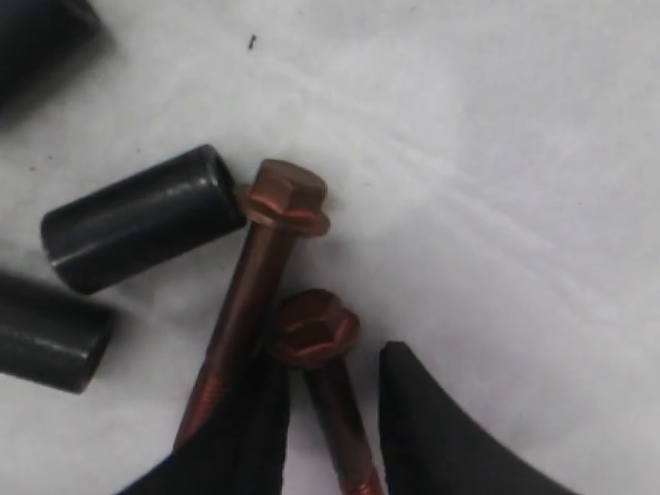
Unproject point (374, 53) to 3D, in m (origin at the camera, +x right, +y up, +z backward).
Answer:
(0.008, 0.035, -0.103)

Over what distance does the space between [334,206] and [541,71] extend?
0.052 metres

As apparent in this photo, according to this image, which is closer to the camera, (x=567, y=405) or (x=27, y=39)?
(x=27, y=39)

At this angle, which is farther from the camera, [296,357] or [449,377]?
[449,377]

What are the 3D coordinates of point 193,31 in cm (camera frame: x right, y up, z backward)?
(-2.7, 3.7, -9.8)

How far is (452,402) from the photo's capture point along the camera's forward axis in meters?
0.089

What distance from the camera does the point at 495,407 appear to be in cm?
13.1

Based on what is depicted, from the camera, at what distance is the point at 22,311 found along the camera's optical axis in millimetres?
99

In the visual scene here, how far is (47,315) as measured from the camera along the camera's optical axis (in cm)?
10.1

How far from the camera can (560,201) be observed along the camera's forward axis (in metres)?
0.117

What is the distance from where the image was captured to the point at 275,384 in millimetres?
96

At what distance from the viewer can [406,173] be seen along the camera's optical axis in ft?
0.363

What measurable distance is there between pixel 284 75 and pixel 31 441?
0.101 meters

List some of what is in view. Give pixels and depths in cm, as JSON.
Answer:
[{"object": "copper-coloured bolt", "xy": [332, 414], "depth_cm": 11.4}, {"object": "black sleeve", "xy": [139, 217], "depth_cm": 9.5}]

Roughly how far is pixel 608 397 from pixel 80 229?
134 mm

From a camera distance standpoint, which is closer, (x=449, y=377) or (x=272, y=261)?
(x=272, y=261)

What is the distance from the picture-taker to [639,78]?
111 mm

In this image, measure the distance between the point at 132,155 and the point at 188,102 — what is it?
16 millimetres
